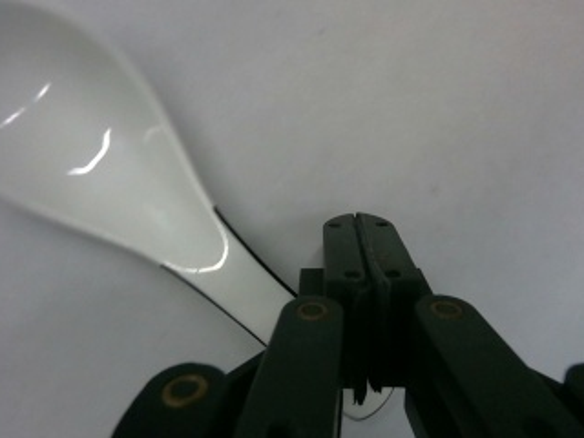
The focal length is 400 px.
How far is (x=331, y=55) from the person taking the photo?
113 mm

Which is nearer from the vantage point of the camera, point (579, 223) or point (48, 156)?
point (48, 156)

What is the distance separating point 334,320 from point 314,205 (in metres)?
0.051

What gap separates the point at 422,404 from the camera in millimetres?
65

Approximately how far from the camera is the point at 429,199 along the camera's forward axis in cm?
11.4

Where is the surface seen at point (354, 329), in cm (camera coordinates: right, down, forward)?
(1.2, 2.0, 7.3)

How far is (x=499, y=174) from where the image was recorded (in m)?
0.116

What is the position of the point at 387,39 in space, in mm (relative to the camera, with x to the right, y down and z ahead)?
(28, -53, 115)

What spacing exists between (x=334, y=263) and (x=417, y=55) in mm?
75

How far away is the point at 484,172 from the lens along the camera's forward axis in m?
0.116

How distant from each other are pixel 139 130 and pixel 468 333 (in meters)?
0.092

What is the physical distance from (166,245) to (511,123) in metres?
0.107

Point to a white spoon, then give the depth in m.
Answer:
(92, 172), 0.104 m

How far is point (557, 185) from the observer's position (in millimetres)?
117

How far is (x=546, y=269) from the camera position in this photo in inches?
4.56

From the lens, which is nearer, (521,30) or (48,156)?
(48,156)

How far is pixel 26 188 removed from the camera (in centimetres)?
10.4
